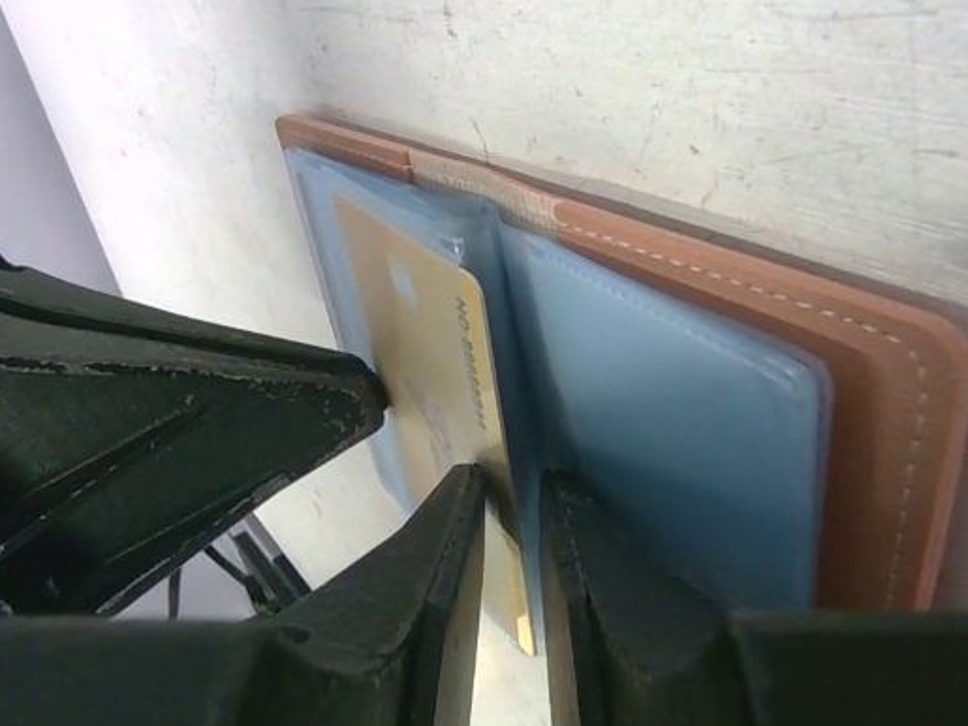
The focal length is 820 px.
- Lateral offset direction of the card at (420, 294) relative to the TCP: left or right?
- left
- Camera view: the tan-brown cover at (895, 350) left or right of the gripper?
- Confirmed: right.
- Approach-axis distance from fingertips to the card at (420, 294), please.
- It's 0.020 m.
